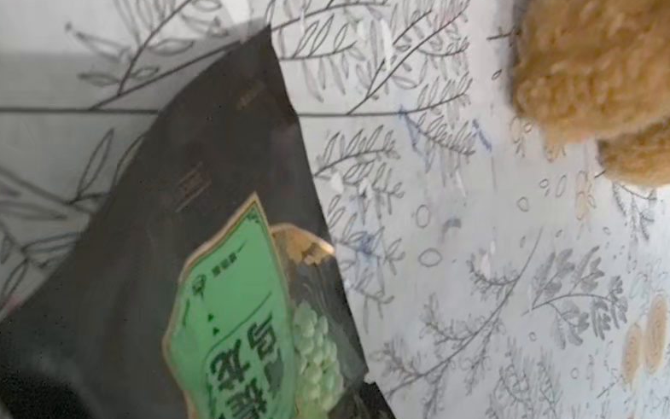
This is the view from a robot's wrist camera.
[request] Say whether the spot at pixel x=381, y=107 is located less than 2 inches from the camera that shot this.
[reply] No.
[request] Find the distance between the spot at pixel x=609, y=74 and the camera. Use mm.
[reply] 180 millimetres.
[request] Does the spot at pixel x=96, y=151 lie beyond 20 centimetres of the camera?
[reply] No.
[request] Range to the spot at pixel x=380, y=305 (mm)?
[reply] 146 millimetres.
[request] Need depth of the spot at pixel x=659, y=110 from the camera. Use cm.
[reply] 18.1 centimetres.
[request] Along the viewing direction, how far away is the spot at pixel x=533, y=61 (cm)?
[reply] 19.0 centimetres.
